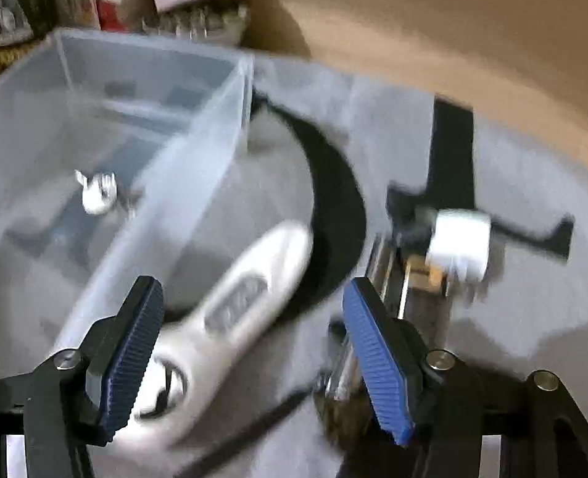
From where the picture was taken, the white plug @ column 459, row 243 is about 20.9 cm away.
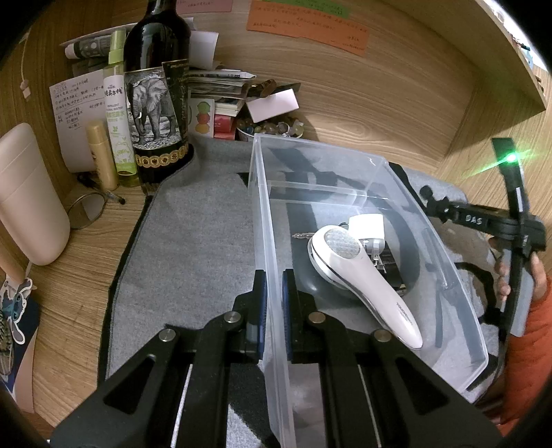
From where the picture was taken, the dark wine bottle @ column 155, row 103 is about 15.2 cm away.
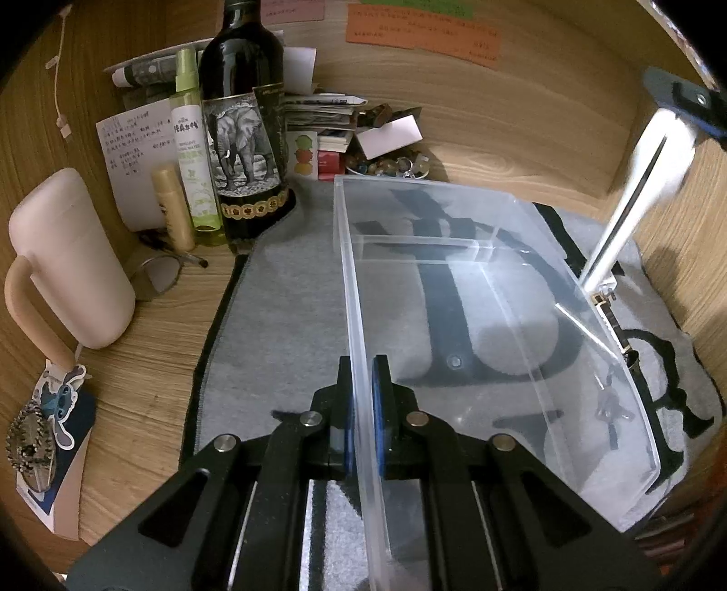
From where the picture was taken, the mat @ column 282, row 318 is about 20.6 cm away.
